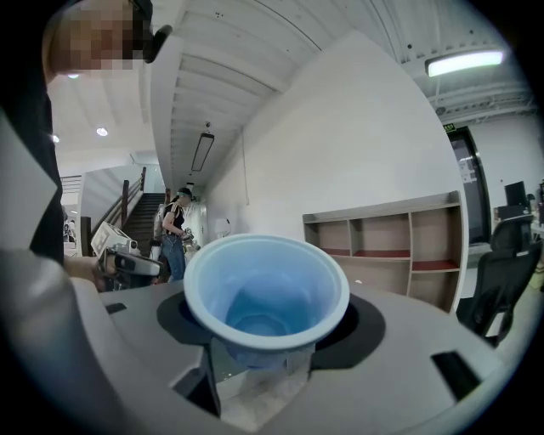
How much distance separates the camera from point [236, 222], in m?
2.140 m.
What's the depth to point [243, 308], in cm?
9.5 cm.
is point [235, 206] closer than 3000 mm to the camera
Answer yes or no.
Yes.
